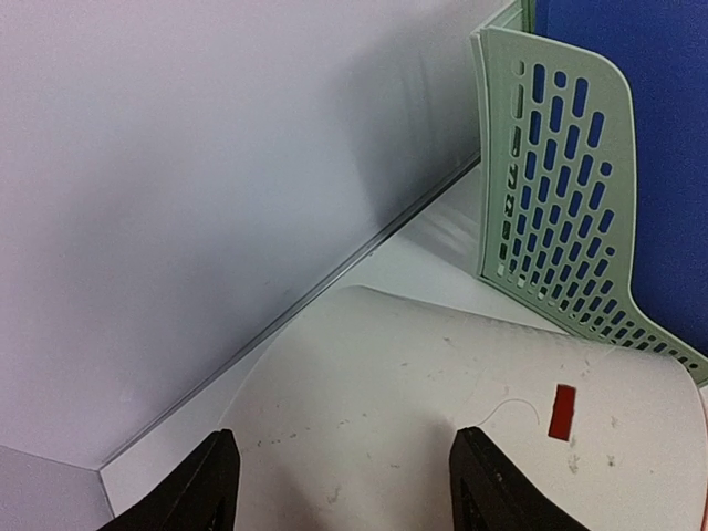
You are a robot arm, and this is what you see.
[request] How far are the spot at pixel (48, 64) and the spot at pixel (573, 14) from each other in metres?
[reply] 0.338
[request] how far away is the spot at pixel (573, 14) from the camera in this shot
[metres]
[reply] 0.171
[request] Hey, which is nearer the camera, the spot at pixel (470, 361) or the spot at pixel (240, 64)?
[reply] spot at pixel (470, 361)
